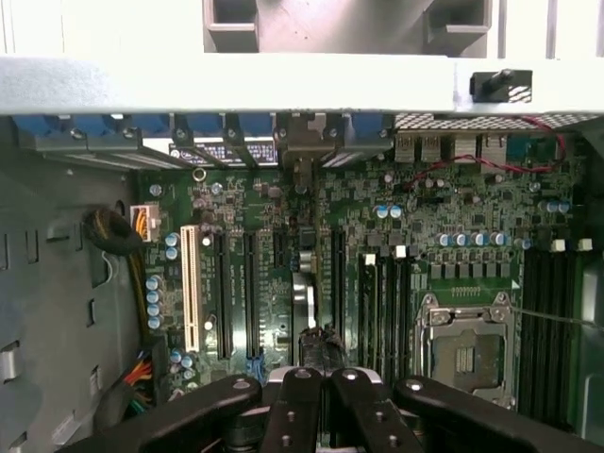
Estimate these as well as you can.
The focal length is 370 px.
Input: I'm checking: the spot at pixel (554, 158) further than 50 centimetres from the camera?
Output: No.
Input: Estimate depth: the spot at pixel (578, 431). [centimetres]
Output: I'd say 28.1 centimetres.
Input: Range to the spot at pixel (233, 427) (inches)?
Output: About 3.6 inches.
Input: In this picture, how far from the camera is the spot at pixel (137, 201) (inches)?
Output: That's 10.1 inches.
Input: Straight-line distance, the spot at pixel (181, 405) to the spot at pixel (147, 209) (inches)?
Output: I'd say 6.7 inches.
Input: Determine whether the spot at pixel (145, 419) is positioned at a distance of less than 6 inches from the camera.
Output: Yes.
